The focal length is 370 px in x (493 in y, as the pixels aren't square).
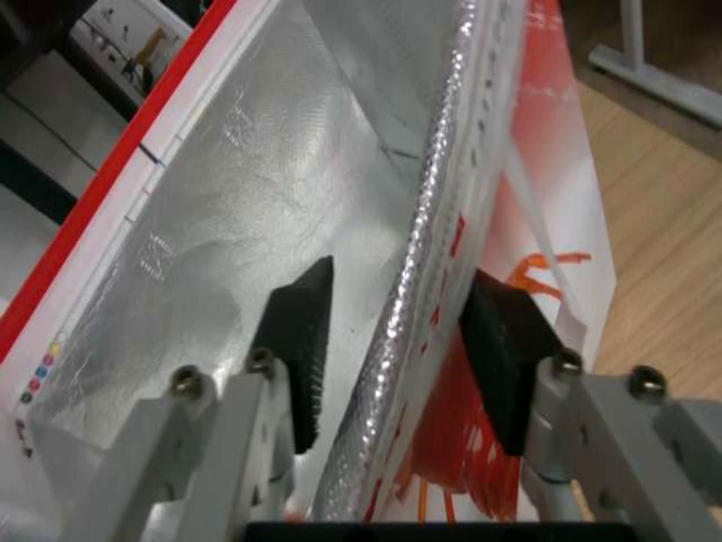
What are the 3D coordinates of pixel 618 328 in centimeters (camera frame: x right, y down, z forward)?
(19.6, 3.1, 27.5)

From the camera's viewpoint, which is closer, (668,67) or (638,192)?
(638,192)

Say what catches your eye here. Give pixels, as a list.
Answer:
- bag wall [409, 287]

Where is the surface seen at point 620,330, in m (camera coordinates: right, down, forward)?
(0.196, 0.032, 0.274)

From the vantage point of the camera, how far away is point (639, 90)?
3.677 ft

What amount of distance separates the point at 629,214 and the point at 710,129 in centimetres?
100.4

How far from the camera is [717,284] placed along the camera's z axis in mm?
249

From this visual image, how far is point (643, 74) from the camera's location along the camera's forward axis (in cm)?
112.3

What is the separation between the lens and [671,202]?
288 mm

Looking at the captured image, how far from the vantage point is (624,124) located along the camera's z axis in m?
0.34

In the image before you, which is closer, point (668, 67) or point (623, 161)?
point (623, 161)

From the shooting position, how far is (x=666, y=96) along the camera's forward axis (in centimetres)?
105.4

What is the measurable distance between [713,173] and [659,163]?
0.04 m

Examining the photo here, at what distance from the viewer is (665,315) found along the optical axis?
260mm

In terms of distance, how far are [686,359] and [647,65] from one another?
4.074 feet

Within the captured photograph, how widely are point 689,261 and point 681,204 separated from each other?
0.133ft

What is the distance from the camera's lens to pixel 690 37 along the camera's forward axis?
1102 millimetres
